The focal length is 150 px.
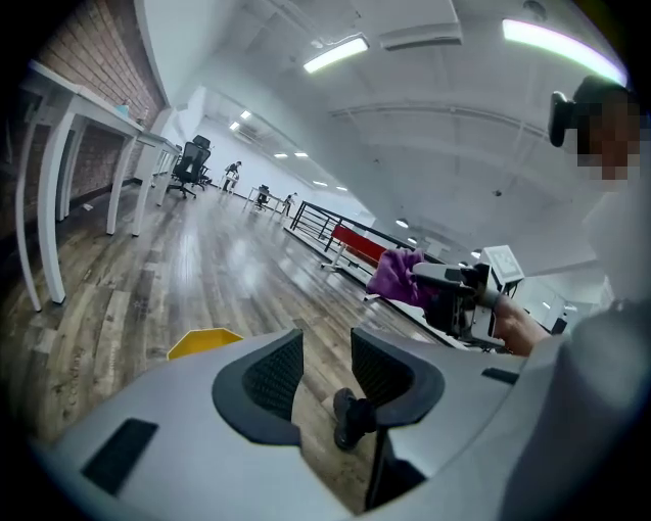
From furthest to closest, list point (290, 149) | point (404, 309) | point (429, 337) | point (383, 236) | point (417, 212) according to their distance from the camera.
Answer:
point (417, 212) > point (290, 149) > point (383, 236) > point (404, 309) > point (429, 337)

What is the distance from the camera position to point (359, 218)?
5.502m

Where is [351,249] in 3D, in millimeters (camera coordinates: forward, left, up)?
(2498, -418, 176)

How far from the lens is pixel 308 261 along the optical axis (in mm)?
2529

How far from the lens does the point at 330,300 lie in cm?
154.8

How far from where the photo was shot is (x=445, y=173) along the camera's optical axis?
120.23 inches

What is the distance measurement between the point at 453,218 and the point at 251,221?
6.428 metres

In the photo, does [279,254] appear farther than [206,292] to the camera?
Yes

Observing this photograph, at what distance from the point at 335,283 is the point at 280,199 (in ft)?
13.111

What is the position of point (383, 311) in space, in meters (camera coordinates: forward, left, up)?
(1.959, -0.781, -0.685)

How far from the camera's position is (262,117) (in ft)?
7.693

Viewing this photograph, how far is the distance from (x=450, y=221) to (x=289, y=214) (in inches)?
235.10

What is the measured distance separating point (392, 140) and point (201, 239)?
4.425 m

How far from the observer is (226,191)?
15.642 feet

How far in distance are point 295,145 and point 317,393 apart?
14.028 ft

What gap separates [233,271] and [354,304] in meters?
1.291

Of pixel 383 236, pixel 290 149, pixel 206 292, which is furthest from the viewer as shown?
pixel 290 149

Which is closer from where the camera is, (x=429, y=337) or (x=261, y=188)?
(x=429, y=337)

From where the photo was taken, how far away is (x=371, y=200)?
16.487 feet

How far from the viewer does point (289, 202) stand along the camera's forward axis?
5.042 m

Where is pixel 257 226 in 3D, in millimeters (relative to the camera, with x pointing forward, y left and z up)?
(2995, 1416, 704)

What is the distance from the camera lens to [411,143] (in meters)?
2.840
